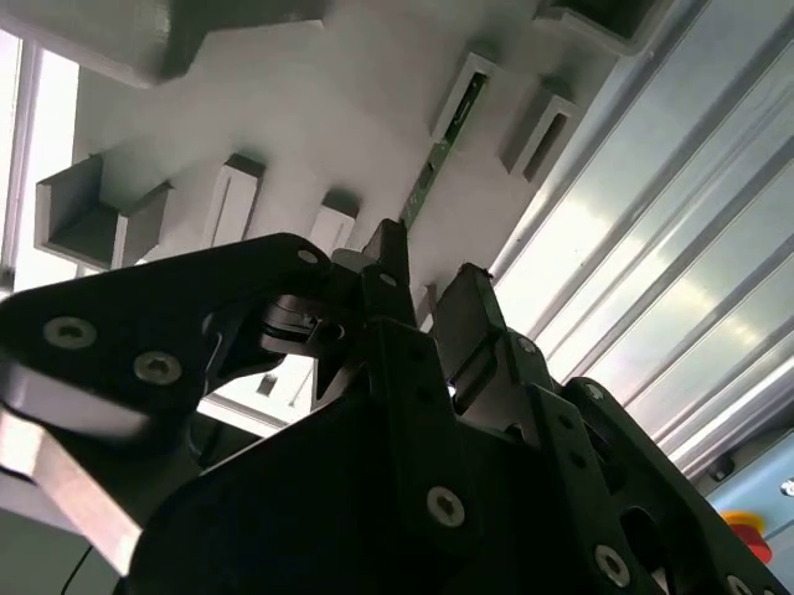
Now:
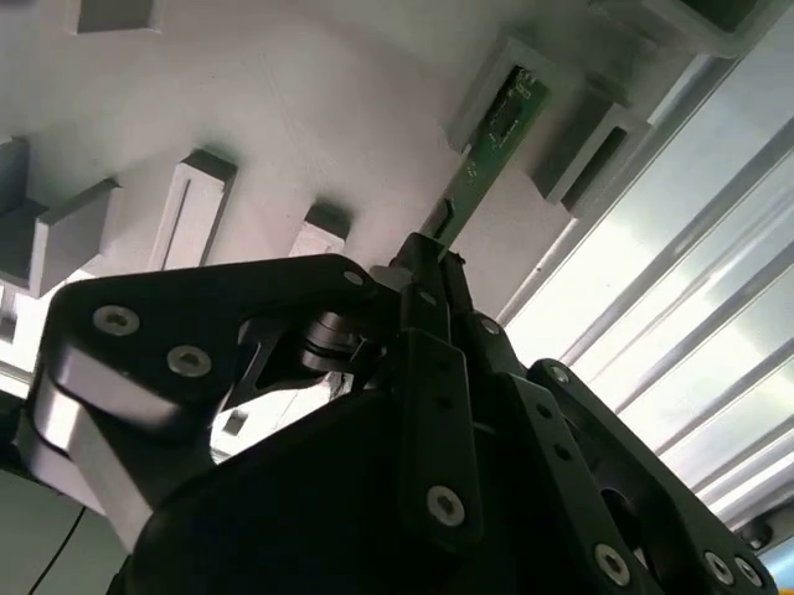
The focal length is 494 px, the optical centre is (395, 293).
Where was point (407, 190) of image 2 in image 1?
[401, 177]
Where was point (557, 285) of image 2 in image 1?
[532, 251]
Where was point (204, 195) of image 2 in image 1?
[241, 189]
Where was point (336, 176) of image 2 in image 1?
[344, 169]
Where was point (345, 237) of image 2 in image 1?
[355, 216]
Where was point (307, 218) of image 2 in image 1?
[323, 203]
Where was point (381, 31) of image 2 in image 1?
[373, 53]
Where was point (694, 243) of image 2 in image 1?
[643, 209]
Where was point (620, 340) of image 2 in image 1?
[591, 296]
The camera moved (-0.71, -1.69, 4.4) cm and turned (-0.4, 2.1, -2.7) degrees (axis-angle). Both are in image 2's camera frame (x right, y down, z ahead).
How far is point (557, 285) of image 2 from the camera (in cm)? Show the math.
Same point in image 1: (532, 251)
Lens distortion: small
Corrected for the turn = (532, 251) rotated by (0.4, -2.1, 2.7) degrees = (515, 254)
Shift in x = 515 − 557 = -42 px
Pixels from centre = 515 − 395 = 120 px
Depth = (focal length × move right − pixels from centre × move ahead) ÷ shift = (494 × (-0.71) − 120 × 4.4) ÷ (-42) = (-350.74 − 528) ÷ (-42) = -878.74 ÷ (-42) = 20.9 cm
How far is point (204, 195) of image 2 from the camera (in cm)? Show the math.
Same point in image 1: (241, 189)
Lens distortion: small
Corrected for the turn = (241, 189) rotated by (0.4, -2.1, 2.7) degrees = (226, 176)
Shift in x = 226 − 204 = 22 px
Pixels from centre = 226 − 395 = -169 px
Depth = (focal length × move right − pixels from centre × move ahead) ÷ shift = (494 × (-0.71) − (-169) × 4.4) ÷ 22 = (-350.74 − (-743.6)) ÷ 22 = 392.86 ÷ 22 = 17.9 cm
